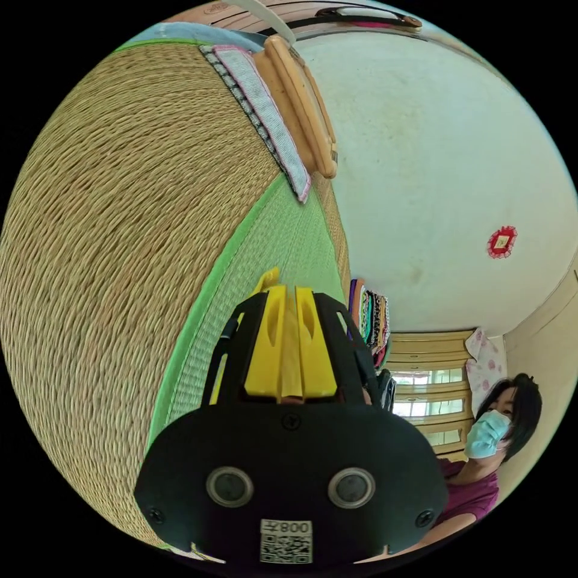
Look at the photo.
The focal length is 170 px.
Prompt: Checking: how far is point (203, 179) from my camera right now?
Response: 16.2 cm

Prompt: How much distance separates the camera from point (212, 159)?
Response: 16.7 cm

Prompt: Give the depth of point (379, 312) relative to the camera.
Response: 135.9 cm

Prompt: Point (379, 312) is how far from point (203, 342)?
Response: 147.5 cm

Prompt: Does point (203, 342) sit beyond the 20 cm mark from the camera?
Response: no

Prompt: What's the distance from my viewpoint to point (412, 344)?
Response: 221.9 cm

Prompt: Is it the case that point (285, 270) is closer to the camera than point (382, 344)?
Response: yes

